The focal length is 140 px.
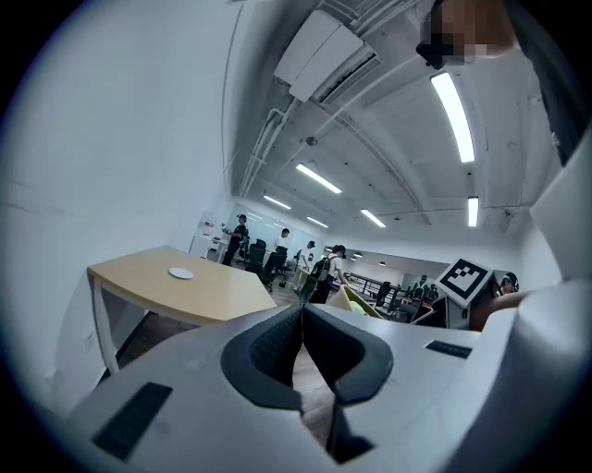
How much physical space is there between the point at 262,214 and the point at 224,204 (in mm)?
1400

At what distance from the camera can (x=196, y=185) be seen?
4.372 ft

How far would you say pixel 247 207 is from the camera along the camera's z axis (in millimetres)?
4958

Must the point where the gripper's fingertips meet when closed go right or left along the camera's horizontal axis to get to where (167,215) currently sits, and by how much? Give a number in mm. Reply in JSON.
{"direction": "left", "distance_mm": 1124}

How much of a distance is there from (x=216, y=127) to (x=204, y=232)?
169.8 centimetres

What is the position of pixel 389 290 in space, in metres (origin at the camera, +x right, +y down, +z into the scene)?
(2.765, 1.629, 3.580)

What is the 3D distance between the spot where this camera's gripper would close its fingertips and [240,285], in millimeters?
1007

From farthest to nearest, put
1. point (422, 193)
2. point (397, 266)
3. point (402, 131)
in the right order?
point (397, 266) → point (422, 193) → point (402, 131)

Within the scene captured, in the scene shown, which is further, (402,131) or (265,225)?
(265,225)

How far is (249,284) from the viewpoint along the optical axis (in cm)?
108.6

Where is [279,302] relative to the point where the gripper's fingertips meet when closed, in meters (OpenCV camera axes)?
(-0.371, 1.311, 2.582)

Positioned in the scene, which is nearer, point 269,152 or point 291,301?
point 291,301

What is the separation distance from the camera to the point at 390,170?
2.399 metres

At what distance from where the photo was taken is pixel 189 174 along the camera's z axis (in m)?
1.036

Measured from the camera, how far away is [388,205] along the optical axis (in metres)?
3.823

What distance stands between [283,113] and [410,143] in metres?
2.069

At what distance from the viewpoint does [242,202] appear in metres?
4.922

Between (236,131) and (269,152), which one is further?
(269,152)

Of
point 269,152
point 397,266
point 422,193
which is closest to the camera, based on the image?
point 422,193

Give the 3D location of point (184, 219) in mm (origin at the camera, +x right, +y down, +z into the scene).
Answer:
(-1324, -199, 1369)

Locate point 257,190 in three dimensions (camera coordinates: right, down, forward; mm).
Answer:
(-1521, -1745, 5066)

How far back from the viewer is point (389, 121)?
4.938 ft

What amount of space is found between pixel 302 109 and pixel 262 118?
0.808m

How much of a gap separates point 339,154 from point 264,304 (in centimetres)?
322.2

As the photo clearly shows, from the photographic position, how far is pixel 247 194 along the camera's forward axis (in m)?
4.962

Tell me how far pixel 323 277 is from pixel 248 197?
4219 mm

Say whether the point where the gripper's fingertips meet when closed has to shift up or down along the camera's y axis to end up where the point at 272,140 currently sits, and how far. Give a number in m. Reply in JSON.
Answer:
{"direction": "up", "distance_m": 1.606}
